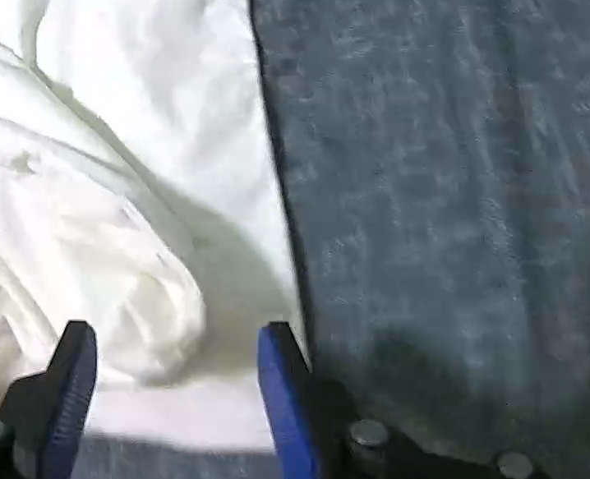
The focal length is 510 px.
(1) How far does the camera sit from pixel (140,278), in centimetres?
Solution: Approximately 20.0 cm
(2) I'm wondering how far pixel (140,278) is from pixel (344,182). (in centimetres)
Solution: Approximately 9.0 cm
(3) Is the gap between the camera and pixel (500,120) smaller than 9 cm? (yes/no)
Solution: No
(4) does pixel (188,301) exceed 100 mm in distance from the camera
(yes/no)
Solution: Yes
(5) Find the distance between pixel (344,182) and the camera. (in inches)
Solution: Approximately 7.1 in
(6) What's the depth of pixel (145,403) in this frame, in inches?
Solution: Approximately 7.7 in
